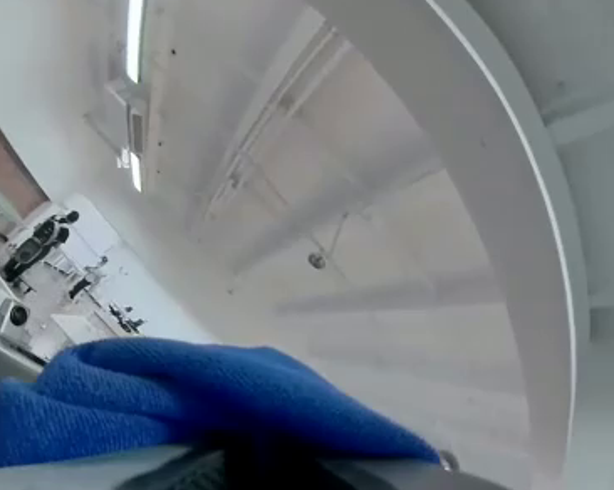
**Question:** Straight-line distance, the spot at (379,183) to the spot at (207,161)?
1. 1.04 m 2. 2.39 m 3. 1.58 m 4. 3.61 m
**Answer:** 2.

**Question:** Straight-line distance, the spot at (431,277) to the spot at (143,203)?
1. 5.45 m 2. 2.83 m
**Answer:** 1.

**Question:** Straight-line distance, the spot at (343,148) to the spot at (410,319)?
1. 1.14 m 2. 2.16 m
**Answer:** 2.

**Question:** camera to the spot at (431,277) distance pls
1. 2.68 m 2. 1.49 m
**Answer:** 1.

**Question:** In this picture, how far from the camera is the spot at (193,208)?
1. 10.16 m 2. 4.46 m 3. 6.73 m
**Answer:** 2.

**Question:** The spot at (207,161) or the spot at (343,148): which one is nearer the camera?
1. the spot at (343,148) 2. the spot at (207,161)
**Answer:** 1.

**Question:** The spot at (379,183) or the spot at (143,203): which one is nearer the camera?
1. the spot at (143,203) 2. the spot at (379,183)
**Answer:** 2.

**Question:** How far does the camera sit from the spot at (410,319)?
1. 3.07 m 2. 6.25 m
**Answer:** 1.

